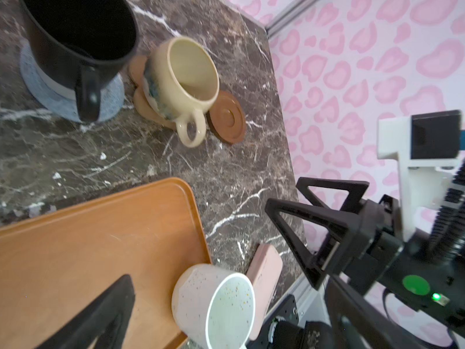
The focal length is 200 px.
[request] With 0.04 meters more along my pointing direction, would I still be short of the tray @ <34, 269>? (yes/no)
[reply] Yes
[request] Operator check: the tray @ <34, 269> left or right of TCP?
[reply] Left
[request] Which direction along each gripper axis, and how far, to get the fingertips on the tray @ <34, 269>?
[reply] Left: 0.195 meters; down: 0.082 meters; forward: 0.078 meters
